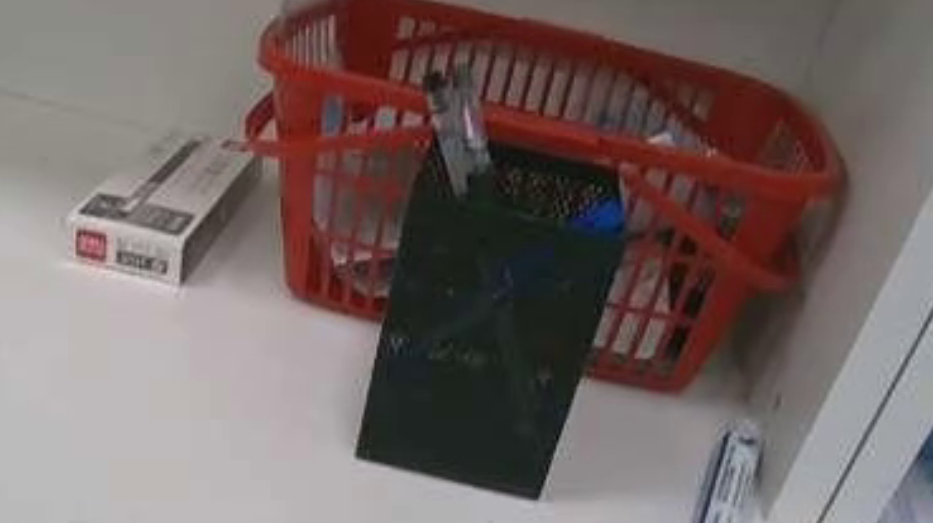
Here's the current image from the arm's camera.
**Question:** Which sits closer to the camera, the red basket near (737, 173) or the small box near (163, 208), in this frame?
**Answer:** the red basket

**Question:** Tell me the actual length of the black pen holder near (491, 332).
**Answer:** 12.8 cm

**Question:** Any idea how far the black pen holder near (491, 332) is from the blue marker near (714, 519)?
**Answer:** 11.8 cm

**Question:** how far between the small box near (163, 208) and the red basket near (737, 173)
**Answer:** 26.0 cm

